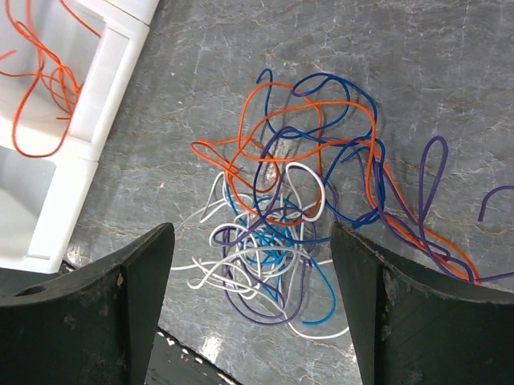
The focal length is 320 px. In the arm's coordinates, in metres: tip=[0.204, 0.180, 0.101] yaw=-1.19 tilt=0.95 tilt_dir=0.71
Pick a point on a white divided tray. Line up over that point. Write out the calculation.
White divided tray: at (34, 202)
Going straight down, the gripper lands at: (292, 219)
Gap right in the image ≈ -0.296 m
Gap up in the image ≈ 0.010 m
Image right, in the arm's axes = (cos(yaw), sin(yaw)) = (cos(-1.19), sin(-1.19)) = (0.372, -0.928)
Image up, in the arm's axes = (-sin(yaw), cos(yaw)) = (0.928, 0.372)
Move = gap right × image right + gap up × image up = -0.296 × (0.372, -0.928) + 0.010 × (0.928, 0.372) = (-0.101, 0.278) m
Target = tip + move = (0.204, 0.180) + (-0.101, 0.278) = (0.103, 0.458) m
Distance to move = √((-0.101)² + 0.278²) = 0.296 m
Lined up already (within 0.02 m)? 0.296 ≥ 0.02, so no
